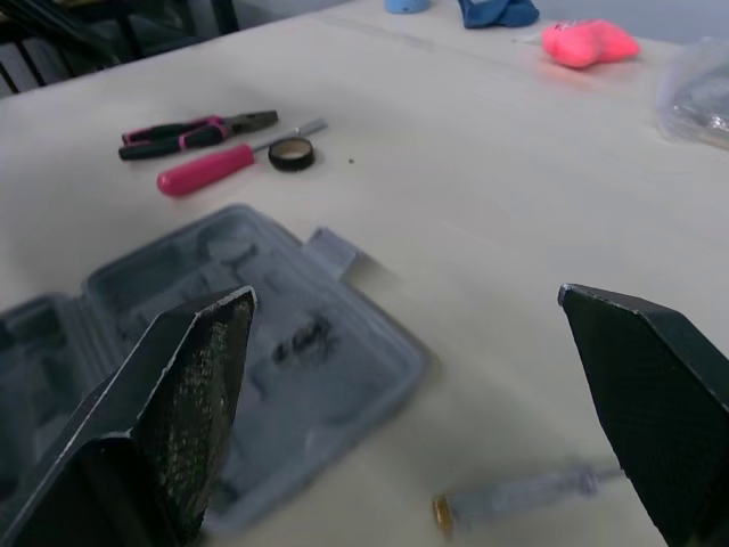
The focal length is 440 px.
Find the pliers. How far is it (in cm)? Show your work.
Location: (157, 141)
Endpoints: (120, 148), (277, 120)
Size in the image = √((277 - 120)² + (148 - 120)²) = 159 px
Physical size ≈ 15.2 cm
Depth = focal length · physical size / size in the image = 440 · 15.2 / 159 = 42.1 cm
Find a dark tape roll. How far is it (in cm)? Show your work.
Location: (292, 154)
Endpoints: (270, 160), (313, 149)
Size in the image = √((313 - 270)² + (160 - 149)²) = 44 px
Physical size ≈ 4.1 cm
Depth = focal length · physical size / size in the image = 440 · 4.1 / 44 = 41.0 cm
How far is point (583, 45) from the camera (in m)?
0.464
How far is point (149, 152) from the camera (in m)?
0.423
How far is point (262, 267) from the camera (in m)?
0.288
